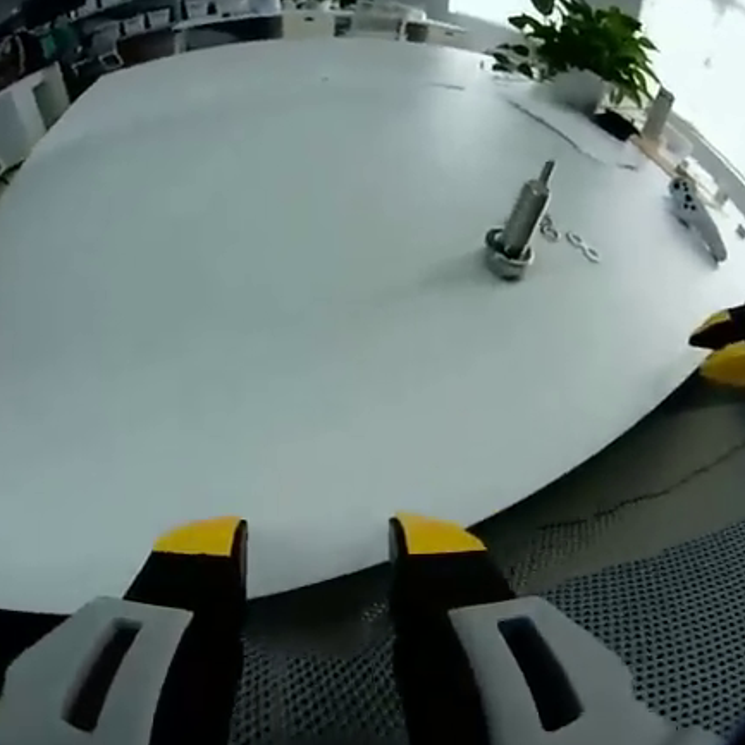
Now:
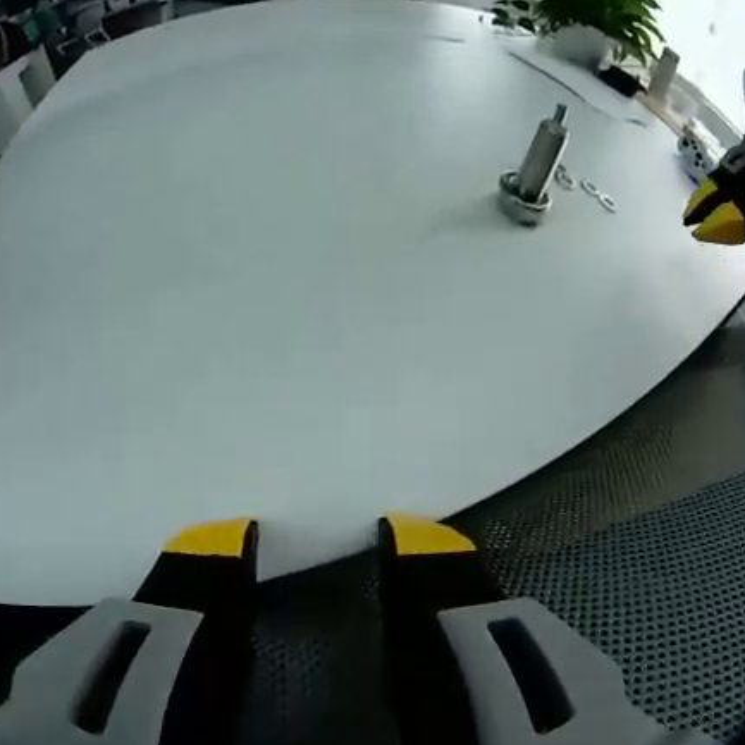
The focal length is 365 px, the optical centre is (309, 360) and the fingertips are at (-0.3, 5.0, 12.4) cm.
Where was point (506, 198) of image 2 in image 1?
[491, 255]
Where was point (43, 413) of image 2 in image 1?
[48, 430]
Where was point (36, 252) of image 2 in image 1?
[47, 276]
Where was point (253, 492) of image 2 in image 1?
[248, 503]
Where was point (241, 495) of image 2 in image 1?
[235, 506]
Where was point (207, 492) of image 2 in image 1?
[205, 507]
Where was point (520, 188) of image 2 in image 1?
[505, 245]
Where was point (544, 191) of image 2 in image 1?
[527, 247]
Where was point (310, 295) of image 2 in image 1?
[305, 339]
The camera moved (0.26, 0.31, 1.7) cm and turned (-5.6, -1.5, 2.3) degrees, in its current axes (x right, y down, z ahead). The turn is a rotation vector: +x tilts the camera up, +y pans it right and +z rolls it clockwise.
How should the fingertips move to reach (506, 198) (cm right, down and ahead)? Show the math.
Match in image 1: (491, 255)
Lens distortion: too large to triangulate
Depth ≈ 18.0 cm
Right of the camera ≈ 11.9 cm
Down from the camera ≈ -9.7 cm
From the fingertips = (right, down, depth) − fingertips = (11.9, -9.7, 18.0) − (-0.3, 5.0, 12.4) = (12.2, -14.7, 5.6) cm
Between the fingers? no
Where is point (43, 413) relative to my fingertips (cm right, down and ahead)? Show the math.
Match in image 1: (48, 430)
Lens distortion: too large to triangulate
Depth ≈ 14.8 cm
Right of the camera ≈ -13.5 cm
Down from the camera ≈ 2.7 cm
From the fingertips = (right, down, depth) − fingertips = (-13.5, 2.7, 14.8) − (-0.3, 5.0, 12.4) = (-13.2, -2.3, 2.4) cm
Between the fingers? no
